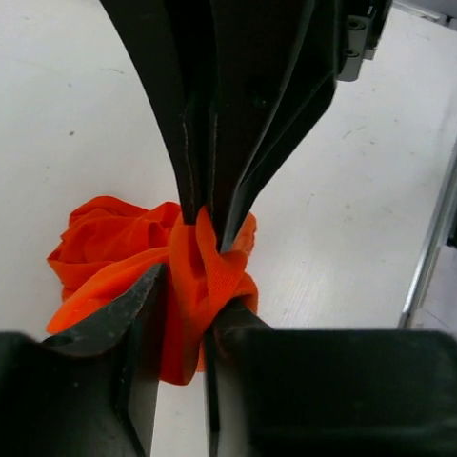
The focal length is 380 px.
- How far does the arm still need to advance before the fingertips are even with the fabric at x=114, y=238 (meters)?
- 0.18 m
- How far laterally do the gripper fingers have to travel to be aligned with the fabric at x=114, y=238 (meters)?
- Left: 0.09 m
